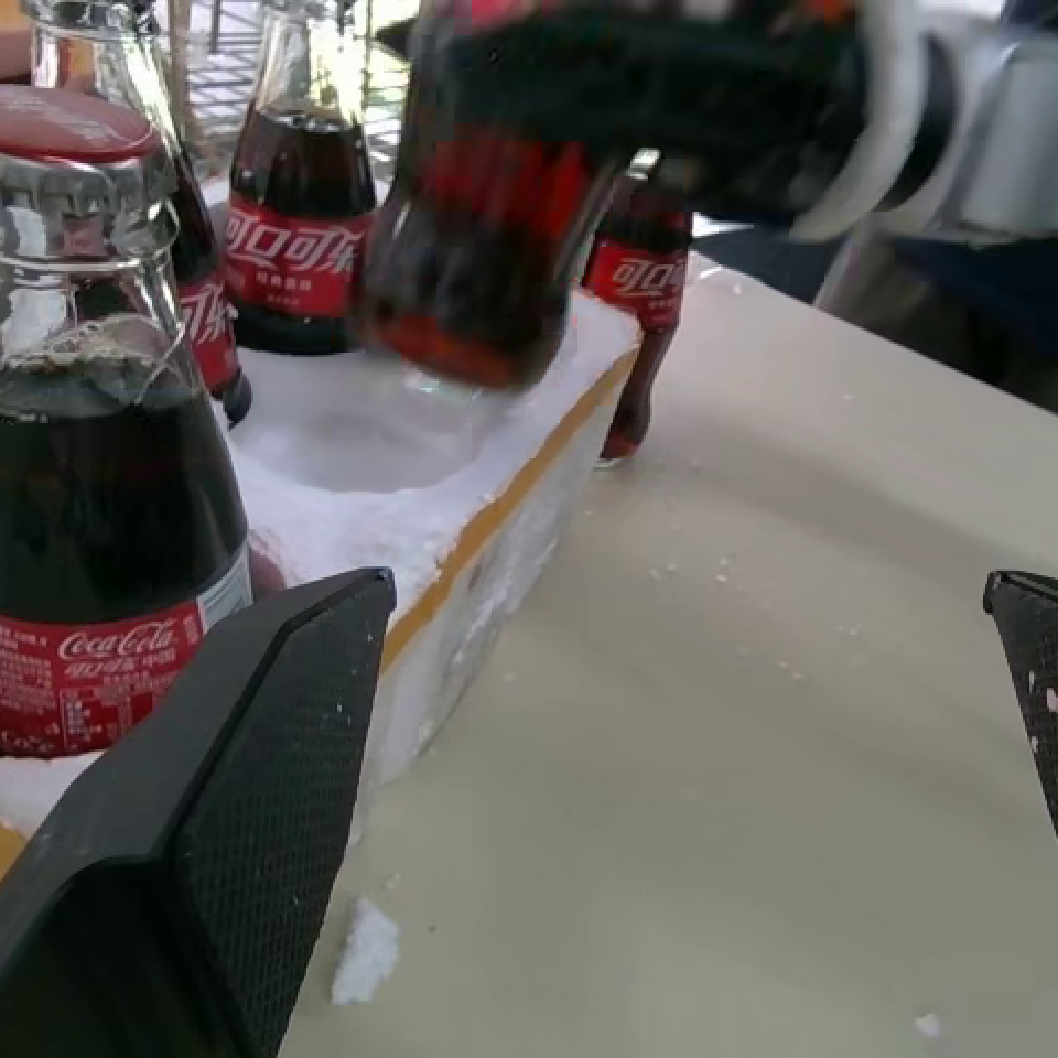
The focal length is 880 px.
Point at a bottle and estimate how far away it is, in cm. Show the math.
Position in the image: (300, 175)
Edge pixels: (232, 169), (370, 181)
Span in pixels = sqrt((370 - 232)^2 + (181 - 169)^2) = 139 px
Physical span: about 4.7 cm
Distance = focal length * physical span / span in pixels = 880 * 4.7 / 139 = 29.8 cm
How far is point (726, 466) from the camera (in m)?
0.460
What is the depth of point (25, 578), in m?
0.128
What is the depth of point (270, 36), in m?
0.271
